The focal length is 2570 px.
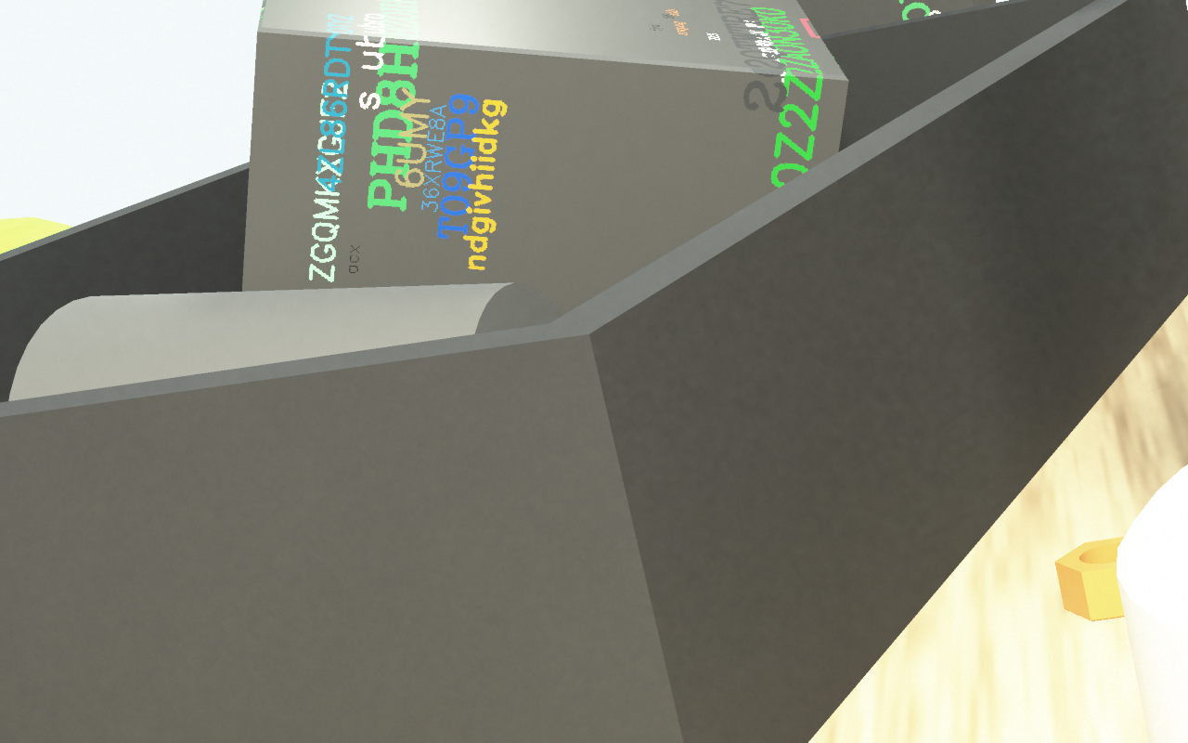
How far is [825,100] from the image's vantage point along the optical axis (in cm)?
53.2

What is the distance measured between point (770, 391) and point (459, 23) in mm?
174

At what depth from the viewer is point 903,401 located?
17.46 inches

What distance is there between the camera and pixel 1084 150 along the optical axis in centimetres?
56.7

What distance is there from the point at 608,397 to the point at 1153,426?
21.2cm

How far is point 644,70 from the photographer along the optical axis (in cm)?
52.6

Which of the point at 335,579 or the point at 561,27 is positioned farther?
the point at 561,27

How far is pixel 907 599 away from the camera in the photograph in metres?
0.434

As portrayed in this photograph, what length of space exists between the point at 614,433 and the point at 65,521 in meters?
0.093

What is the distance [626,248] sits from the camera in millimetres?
540

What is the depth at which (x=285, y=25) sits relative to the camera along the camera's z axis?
20.52 inches

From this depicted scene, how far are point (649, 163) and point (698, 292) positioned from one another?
0.165m

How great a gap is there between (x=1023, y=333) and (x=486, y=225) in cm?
11.3

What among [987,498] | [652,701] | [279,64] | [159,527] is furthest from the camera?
[279,64]

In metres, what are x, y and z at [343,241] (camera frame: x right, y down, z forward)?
(-0.052, -0.027, 0.535)

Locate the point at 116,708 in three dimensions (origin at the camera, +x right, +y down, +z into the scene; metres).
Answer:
(-0.072, 0.051, 0.389)

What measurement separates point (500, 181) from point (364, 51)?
0.129ft

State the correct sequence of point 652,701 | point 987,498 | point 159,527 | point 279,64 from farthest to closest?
1. point 279,64
2. point 987,498
3. point 159,527
4. point 652,701

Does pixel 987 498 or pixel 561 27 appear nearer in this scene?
pixel 987 498

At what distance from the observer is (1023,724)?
1.231ft

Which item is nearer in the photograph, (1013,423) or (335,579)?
(335,579)

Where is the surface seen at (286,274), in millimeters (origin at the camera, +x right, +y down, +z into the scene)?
(-64, -20, 536)

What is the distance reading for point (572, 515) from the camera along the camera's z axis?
1.138ft
